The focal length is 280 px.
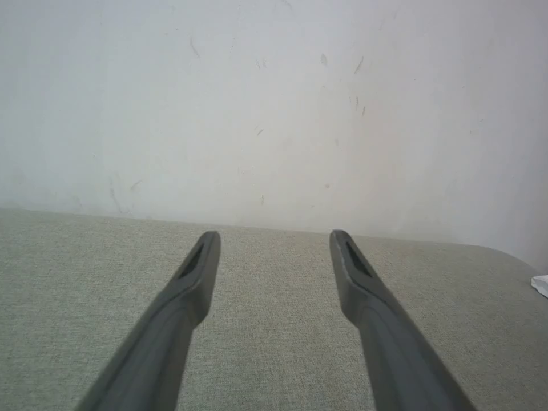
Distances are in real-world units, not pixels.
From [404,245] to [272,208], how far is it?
0.25 m

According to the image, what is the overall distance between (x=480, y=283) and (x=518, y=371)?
171mm

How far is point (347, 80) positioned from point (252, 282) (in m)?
0.38

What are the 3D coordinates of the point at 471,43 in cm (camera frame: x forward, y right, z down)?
(48.1, 35.7, -29.4)

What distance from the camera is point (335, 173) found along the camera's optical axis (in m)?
0.55

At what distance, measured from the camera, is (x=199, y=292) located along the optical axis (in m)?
0.08

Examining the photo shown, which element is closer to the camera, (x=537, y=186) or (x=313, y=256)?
(x=313, y=256)

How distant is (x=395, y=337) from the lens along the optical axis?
6.2 centimetres

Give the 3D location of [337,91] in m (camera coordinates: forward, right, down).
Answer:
(0.481, 0.109, -0.197)

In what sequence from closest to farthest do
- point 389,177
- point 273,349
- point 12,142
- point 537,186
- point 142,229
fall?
1. point 273,349
2. point 142,229
3. point 12,142
4. point 389,177
5. point 537,186

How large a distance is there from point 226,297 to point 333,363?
0.11 meters

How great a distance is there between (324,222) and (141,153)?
37.1 centimetres

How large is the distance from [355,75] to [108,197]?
18.68 inches

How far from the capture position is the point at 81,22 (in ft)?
1.25

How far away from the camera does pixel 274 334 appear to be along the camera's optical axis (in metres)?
0.24

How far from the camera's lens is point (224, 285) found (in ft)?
0.93

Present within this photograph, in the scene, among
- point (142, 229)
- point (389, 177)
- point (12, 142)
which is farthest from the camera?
point (389, 177)

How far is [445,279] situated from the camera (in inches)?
15.16

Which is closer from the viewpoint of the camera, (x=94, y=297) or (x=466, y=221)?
(x=94, y=297)

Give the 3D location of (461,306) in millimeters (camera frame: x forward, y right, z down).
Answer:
(328, 223, 121)

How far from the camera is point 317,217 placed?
593 millimetres

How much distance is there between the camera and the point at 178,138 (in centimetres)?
47.4

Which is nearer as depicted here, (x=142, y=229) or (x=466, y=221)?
(x=142, y=229)
